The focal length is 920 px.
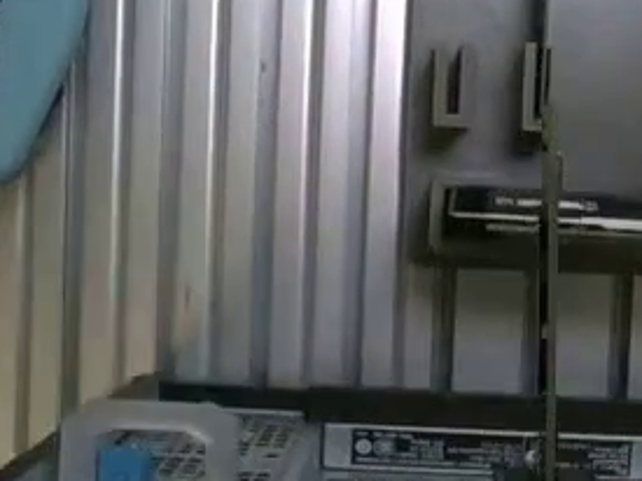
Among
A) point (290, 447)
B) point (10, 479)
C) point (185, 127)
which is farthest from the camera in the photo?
point (185, 127)

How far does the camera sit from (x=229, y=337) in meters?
0.41

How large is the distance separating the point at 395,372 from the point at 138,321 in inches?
4.44

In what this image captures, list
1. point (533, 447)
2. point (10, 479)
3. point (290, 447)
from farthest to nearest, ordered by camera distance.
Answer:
point (533, 447)
point (290, 447)
point (10, 479)

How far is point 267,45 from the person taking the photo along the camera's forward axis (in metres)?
0.41

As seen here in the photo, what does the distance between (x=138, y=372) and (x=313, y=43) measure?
16.1 centimetres

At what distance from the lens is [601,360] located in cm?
39.8

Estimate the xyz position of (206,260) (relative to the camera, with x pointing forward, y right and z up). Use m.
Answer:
(0.409, -0.048, -0.009)

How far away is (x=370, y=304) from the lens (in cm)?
40.5

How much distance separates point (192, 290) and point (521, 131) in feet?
0.52

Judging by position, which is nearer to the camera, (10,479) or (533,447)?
(10,479)

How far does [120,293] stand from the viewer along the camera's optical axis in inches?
16.23

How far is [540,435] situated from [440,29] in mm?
178

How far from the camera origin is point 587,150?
1.258 feet

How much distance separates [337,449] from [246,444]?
0.160 ft

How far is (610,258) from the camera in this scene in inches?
15.16

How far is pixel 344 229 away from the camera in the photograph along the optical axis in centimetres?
40.5

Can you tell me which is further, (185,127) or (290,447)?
(185,127)

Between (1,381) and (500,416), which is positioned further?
(1,381)

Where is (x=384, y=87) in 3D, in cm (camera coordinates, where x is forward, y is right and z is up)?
(39.9, 2.8, 6.6)

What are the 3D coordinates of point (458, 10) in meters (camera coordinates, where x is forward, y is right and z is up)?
(0.387, 0.059, 0.098)

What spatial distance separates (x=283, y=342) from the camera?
0.41 metres

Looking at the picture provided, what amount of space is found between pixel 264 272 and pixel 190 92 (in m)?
0.08
